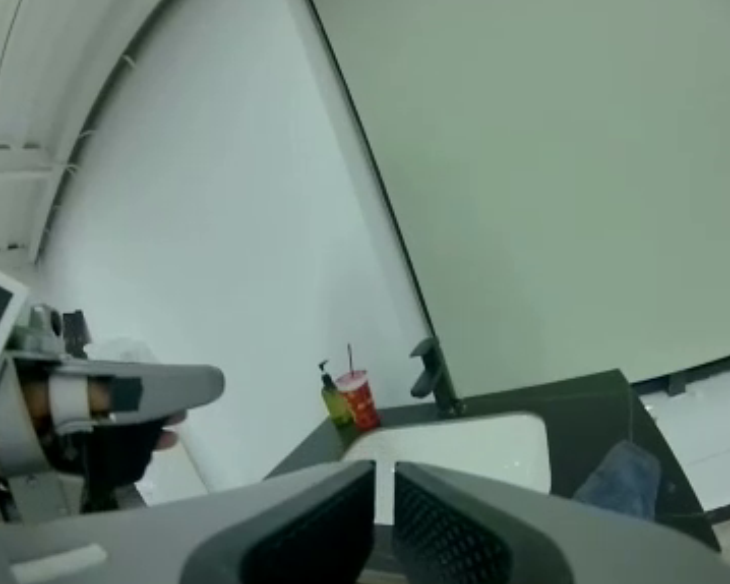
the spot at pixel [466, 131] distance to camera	33.2 inches.
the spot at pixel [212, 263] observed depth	45.1 inches.
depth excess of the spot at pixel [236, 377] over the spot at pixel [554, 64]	21.1 inches.
